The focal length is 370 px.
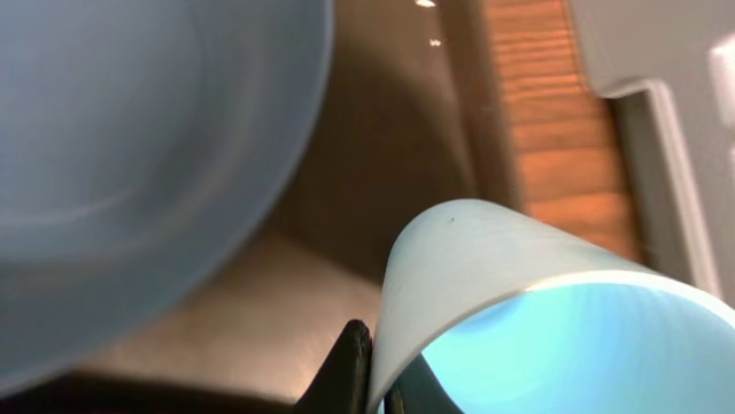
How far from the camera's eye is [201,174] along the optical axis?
145 millimetres

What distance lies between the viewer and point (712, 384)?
0.260 ft

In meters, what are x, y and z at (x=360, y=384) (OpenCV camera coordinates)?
(-0.002, 0.032, 0.067)

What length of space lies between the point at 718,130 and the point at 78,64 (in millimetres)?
250

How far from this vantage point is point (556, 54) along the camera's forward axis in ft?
0.654

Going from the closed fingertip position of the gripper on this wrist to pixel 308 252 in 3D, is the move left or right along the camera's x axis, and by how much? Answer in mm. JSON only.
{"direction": "left", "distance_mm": 25}

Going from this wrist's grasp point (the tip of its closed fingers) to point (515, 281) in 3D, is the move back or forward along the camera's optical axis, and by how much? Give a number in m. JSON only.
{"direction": "back", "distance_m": 0.030}

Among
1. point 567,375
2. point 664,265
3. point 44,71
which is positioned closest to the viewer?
point 567,375

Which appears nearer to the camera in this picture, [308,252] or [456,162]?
[308,252]

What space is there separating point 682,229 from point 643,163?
0.119ft

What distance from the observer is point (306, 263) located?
154mm

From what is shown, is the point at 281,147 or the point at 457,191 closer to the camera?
the point at 281,147

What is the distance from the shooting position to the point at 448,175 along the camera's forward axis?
0.174 meters

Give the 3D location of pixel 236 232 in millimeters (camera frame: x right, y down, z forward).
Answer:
(-36, 7, 100)

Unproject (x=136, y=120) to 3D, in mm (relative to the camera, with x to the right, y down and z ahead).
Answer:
(-88, -33, 139)

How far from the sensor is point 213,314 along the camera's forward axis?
0.143 meters

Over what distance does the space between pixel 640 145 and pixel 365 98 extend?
14.0cm

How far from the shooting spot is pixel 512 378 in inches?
4.52

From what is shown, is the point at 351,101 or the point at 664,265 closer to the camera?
the point at 351,101

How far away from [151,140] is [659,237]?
0.236 metres

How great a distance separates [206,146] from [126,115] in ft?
0.097

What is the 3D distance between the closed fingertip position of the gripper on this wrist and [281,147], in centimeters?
5.8

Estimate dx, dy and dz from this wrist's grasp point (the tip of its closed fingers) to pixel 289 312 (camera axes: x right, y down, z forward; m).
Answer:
(-0.032, 0.008, 0.055)

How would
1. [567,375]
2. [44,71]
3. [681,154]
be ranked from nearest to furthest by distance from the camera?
[567,375] < [44,71] < [681,154]

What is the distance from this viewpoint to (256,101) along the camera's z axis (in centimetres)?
15.2

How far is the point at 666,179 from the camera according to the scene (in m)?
0.173

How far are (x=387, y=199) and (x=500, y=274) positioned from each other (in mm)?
97
